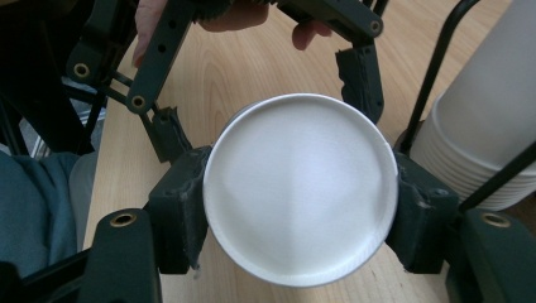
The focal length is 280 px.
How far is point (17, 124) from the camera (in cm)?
99.0
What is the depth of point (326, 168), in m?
0.08
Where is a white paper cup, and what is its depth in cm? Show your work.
Position in the image: (300, 186)
Edges: (204, 190), (396, 190)
Apparent size = 396 - 204 = 192 px
Real size: about 5.6 cm
Distance from the camera = focal length * real size / apparent size = 280 * 5.6 / 192 = 8.2 cm
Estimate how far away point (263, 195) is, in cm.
8.2
